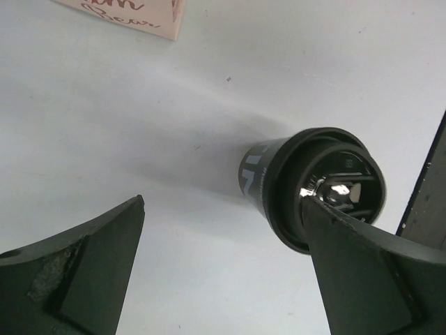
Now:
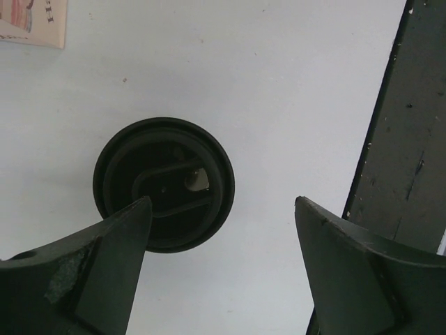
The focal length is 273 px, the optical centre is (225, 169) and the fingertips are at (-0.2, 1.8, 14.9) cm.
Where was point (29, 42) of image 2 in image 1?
[149, 30]
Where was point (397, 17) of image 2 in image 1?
out of view
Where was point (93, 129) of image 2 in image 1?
[191, 124]
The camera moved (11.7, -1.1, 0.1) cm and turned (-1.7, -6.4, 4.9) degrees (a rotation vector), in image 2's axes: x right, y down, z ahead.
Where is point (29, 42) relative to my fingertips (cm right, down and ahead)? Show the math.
In image 1: (149, 30)
Lens distortion: small
Without the rotation = (149, 30) rotated by (1.7, 6.4, -4.9) degrees = (168, 29)
Disparity in x = 168 - 29 = 139 px
Pixels from centre = 168 - 225 = -57 px
Depth = (focal length * move right - pixels from centre * move ahead) / disparity = (273 * 11.7 - (-57) * 0.1) / 139 = (3194.1 - (-5.7)) / 139 = 3199.8 / 139 = 23.0 cm
Right of the camera ≈ -16.7 cm
Down from the camera ≈ -10.8 cm
Offset = (right, down, depth) - fingertips = (-16.7, -10.8, 23.0) - (-0.2, 1.8, 14.9) = (-16.5, -12.6, 8.1) cm
Would closing now pinch that exact spot? no
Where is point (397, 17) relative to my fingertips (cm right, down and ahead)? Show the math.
In image 1: out of view, so can't triangulate
Depth ≈ 26.3 cm
Right of the camera ≈ 16.8 cm
Down from the camera ≈ -14.9 cm
Offset = (right, down, depth) - fingertips = (16.8, -14.9, 26.3) - (-0.2, 1.8, 14.9) = (17.0, -16.7, 11.4) cm
Would closing now pinch that exact spot? no
